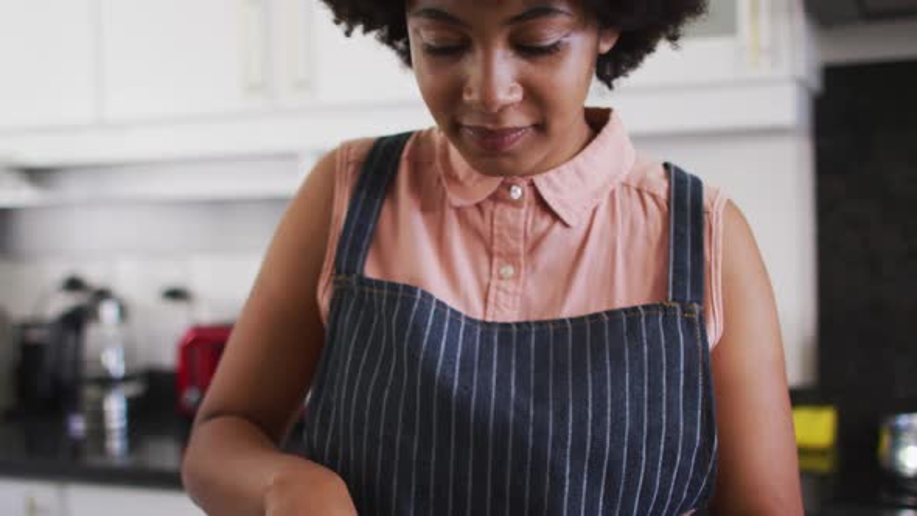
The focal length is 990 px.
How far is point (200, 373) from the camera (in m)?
2.180
